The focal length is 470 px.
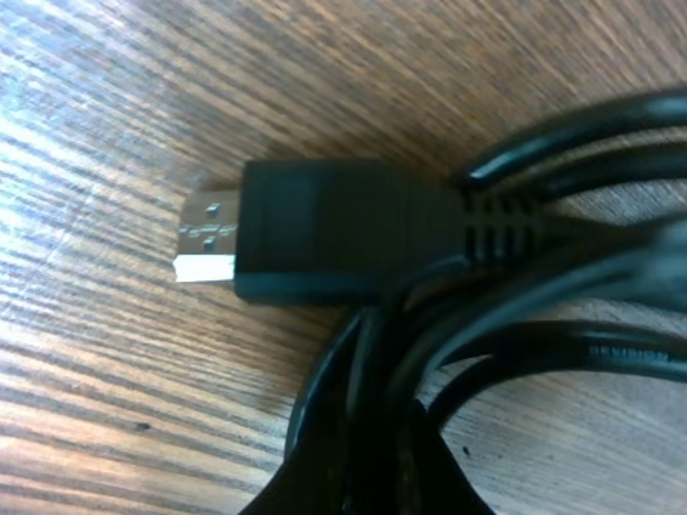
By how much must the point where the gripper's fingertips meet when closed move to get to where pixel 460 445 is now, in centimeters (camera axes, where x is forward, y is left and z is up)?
(2.3, -2.5, -1.5)

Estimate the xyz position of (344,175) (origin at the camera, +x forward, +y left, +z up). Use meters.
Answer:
(0.070, 0.000, 0.012)

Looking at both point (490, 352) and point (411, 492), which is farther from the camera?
point (490, 352)

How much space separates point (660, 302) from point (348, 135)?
0.079 m

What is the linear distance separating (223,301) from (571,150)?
6.9 cm

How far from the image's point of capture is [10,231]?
0.235ft

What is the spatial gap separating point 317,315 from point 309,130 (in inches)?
1.37

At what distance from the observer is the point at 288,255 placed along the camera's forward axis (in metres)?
0.068

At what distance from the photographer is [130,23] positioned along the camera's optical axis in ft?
0.206

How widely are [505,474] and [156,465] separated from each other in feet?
0.302

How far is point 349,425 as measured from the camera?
3.22 inches

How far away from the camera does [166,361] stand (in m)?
0.088

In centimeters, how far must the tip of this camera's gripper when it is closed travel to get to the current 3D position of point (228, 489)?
3.9

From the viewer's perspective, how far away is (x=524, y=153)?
7.9 cm

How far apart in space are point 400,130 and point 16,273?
0.065 meters

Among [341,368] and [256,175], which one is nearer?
[256,175]

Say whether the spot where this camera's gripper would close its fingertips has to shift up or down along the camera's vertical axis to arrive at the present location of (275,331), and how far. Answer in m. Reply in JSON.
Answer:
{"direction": "up", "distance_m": 0.020}

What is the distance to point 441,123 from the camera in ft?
0.254

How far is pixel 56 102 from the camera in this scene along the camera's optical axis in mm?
65

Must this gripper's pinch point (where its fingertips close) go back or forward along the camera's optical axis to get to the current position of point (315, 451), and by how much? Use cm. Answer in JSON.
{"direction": "back", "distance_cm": 2.5}

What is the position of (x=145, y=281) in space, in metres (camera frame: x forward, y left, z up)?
(0.080, 0.033, -0.004)

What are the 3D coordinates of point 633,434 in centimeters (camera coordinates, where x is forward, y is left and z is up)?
(13.4, -8.8, -5.4)

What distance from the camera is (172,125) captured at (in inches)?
2.73

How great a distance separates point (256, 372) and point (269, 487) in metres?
0.033
